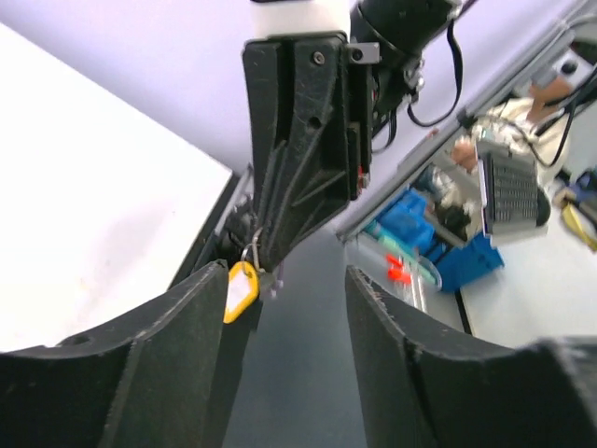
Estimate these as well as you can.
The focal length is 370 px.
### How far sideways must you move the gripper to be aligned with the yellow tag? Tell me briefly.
It comes to 0.023 m to the left.

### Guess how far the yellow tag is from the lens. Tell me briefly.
About 0.194 m.

